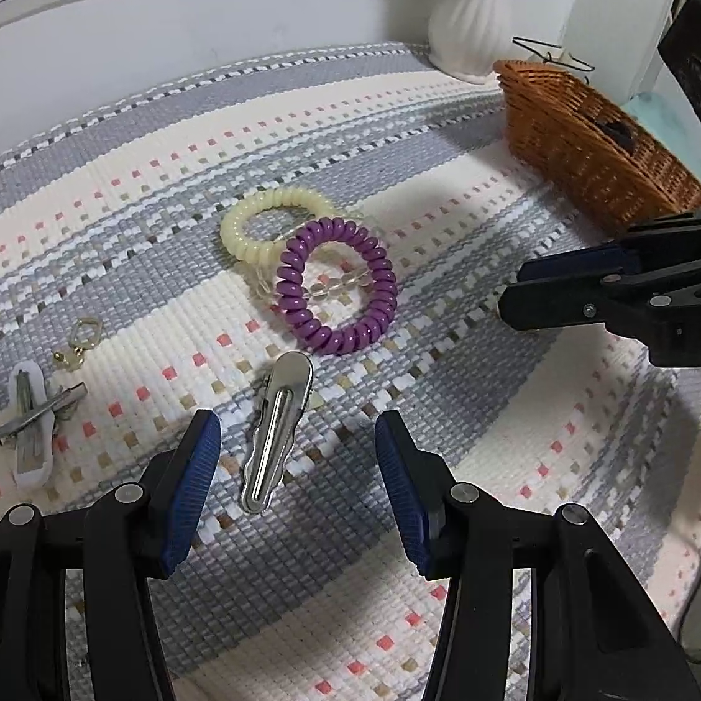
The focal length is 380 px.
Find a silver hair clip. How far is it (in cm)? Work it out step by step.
Position in the image: (276, 428)
Endpoints: (256, 428), (294, 437)
Span in the image = sqrt((294 - 256)^2 + (437 - 428)^2) = 39 px
True span ≈ 1.3 cm
Depth = focal length * true span / span in the image = 380 * 1.3 / 39 = 12.7 cm
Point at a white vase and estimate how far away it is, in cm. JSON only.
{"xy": [481, 12], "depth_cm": 25.8}
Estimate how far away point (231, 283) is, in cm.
16.3
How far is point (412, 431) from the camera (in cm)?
13.2
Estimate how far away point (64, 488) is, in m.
0.109
